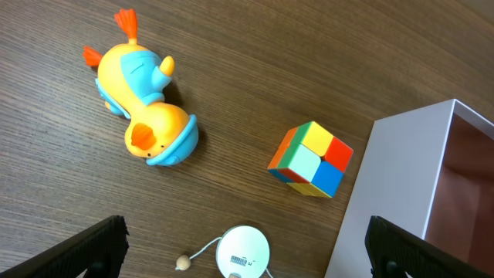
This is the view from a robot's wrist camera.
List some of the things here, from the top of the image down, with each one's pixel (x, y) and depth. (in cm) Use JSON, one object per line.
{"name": "yellow rubber duck", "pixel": [131, 79], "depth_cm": 18.5}
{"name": "colorful puzzle cube", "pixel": [309, 159], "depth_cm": 21.5}
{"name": "white box", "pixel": [428, 171], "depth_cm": 20.4}

